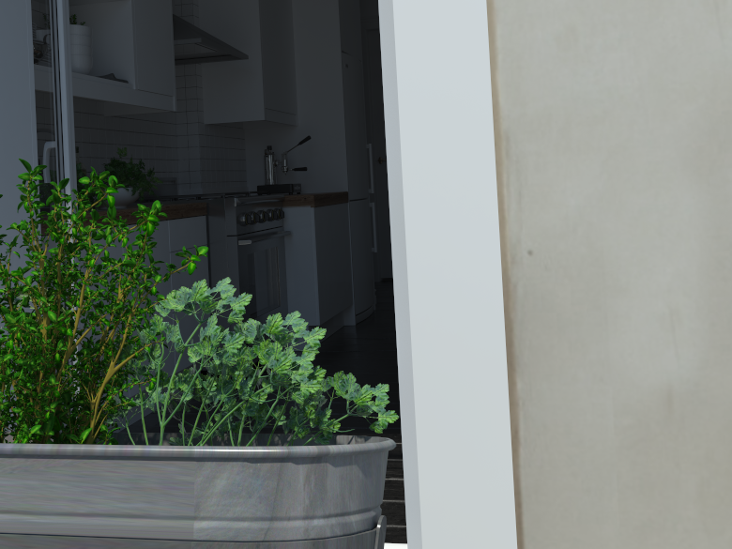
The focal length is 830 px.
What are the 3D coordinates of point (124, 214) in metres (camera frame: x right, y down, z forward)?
(-0.95, -0.24, 3.28)

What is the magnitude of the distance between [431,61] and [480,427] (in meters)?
0.68

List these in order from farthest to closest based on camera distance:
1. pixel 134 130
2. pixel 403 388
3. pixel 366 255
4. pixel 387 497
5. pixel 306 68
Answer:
pixel 366 255, pixel 306 68, pixel 134 130, pixel 387 497, pixel 403 388

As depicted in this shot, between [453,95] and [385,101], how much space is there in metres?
0.19

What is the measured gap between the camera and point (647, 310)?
1392 mm

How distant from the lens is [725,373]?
54.2 inches

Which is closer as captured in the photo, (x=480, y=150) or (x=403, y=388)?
(x=480, y=150)

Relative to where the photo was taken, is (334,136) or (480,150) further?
(334,136)

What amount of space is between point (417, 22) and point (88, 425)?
3.53 feet

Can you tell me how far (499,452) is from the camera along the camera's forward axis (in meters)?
1.57

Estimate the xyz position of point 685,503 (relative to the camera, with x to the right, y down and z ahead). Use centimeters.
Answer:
(53, 37, 142)

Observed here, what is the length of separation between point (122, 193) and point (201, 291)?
310cm

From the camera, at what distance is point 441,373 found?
62.1 inches

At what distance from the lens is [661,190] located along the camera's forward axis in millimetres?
1361

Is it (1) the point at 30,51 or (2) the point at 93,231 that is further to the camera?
(1) the point at 30,51

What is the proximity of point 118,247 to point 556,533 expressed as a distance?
2.27 meters

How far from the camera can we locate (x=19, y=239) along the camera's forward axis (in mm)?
10120

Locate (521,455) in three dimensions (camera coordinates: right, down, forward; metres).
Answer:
(0.27, 0.31, 1.47)

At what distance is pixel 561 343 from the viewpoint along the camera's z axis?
1431 millimetres

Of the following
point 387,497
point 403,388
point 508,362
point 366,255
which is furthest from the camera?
point 366,255

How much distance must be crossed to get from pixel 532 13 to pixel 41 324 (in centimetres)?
105

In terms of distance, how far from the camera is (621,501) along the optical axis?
1441mm

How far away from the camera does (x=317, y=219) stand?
474 cm
